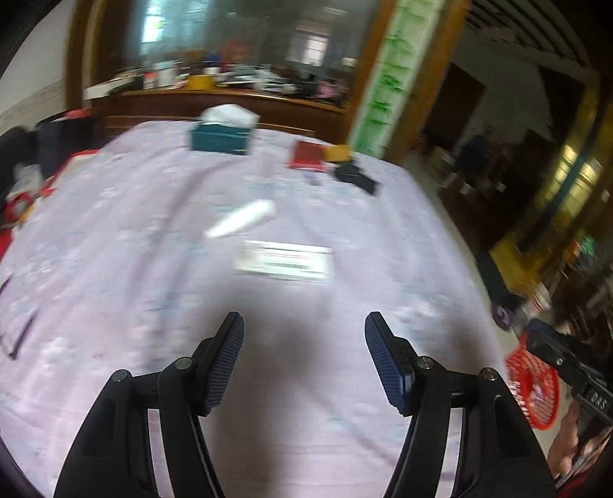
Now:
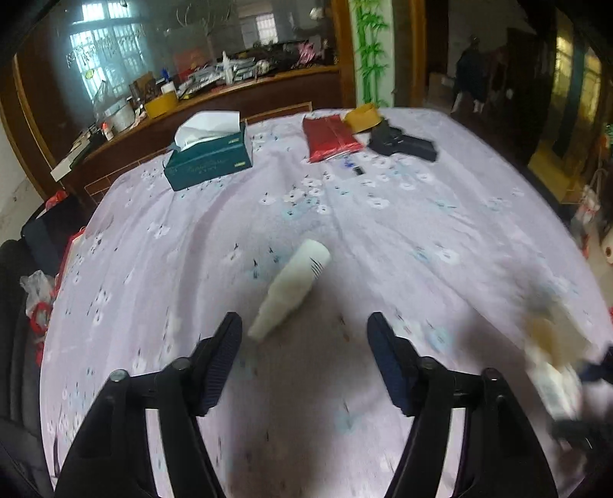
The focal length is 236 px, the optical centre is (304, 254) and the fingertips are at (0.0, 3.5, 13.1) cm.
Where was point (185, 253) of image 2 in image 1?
[183, 186]
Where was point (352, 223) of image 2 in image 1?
[293, 206]
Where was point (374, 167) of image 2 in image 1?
[328, 184]
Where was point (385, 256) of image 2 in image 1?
[305, 228]
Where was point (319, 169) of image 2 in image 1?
[291, 172]
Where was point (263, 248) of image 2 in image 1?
[234, 198]
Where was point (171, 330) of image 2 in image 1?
[155, 228]
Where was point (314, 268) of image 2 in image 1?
[260, 212]
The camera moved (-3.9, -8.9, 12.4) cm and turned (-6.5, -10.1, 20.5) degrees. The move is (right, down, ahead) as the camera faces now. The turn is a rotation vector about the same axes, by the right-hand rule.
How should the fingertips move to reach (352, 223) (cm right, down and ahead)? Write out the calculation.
Match in image 1: (293, 206)
Lens distortion: small
Without the rotation = (293, 206) rotated by (6.5, 10.1, -20.5) degrees = (313, 177)
Parallax in y = 177 - 223 = -46 px
Pixels from centre = 177 - 254 = -77 px
Depth = (focal length · move down - pixels from centre · move ahead) / parallax = (236 · (-8.9) - (-77) · 12.4) / (-46) = (-2100.4 - (-954.8)) / (-46) = -1145.6 / (-46) = 24.9 cm
Right of the camera = (x - centre x) · depth / focal length = (352 - 304) · 24.9 / 236 = 5.1 cm
Down from the camera = (y - centre y) · depth / focal length = (223 - 254) · 24.9 / 236 = -3.3 cm
Offset = (right, down, depth) - fingertips = (5.1, -3.3, 24.9) - (0.0, 3.5, 13.1) = (5.1, -6.8, 11.8) cm
Between the fingers? no
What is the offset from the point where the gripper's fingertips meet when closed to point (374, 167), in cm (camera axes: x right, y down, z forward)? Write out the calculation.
Match in image 1: (328, 184)
Lens distortion: too large to triangulate
Depth ≈ 31.4 cm
Right of the camera ≈ 10.0 cm
Down from the camera ≈ -12.5 cm
Offset = (right, down, depth) - fingertips = (10.0, -12.5, 31.4) - (0.0, 3.5, 13.1) = (10.0, -16.0, 18.3) cm
Between the fingers? no
